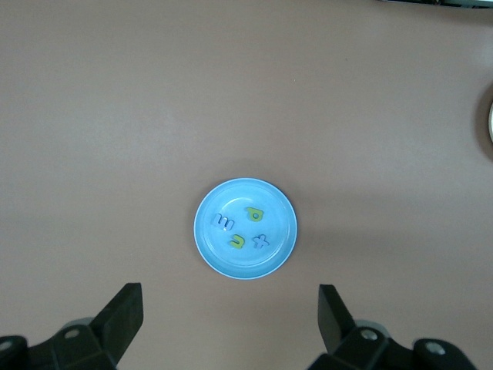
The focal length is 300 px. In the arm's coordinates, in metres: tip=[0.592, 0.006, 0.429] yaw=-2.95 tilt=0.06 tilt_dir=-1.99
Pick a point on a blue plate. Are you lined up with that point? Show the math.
Blue plate: pixel (245, 227)
Spot straight below the gripper: (237, 210)
Error right in the image ≈ 0.016 m
Error up in the image ≈ -0.035 m
Image right, in the arm's axes = (cos(yaw), sin(yaw)) = (cos(-2.95), sin(-2.95)) = (-0.982, -0.190)
Image up, in the arm's axes = (-sin(yaw), cos(yaw)) = (0.190, -0.982)
Move = error right × image right + error up × image up = 0.016 × (-0.982, -0.190) + (-0.035) × (0.190, -0.982) = (-0.022, 0.031) m
New position = tip + move = (0.592, 0.006) + (-0.022, 0.031) = (0.570, 0.037) m
Distance to move = √((-0.022)² + 0.031²) = 0.038 m
Lined up (within 0.02 m)? 0.038 ≥ 0.02, so no
